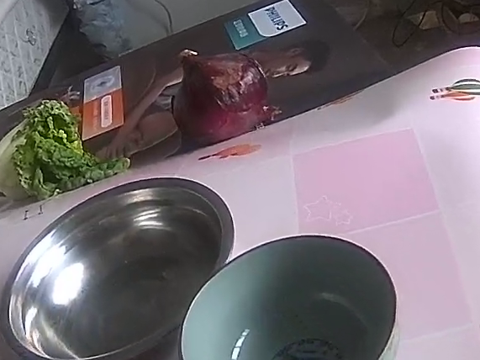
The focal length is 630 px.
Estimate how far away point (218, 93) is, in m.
0.599
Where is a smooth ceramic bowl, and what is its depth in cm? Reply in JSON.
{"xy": [294, 305], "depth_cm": 34.7}
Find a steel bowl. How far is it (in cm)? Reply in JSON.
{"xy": [113, 275], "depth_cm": 46.0}
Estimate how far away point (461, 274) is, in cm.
35.3
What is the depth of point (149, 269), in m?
0.447
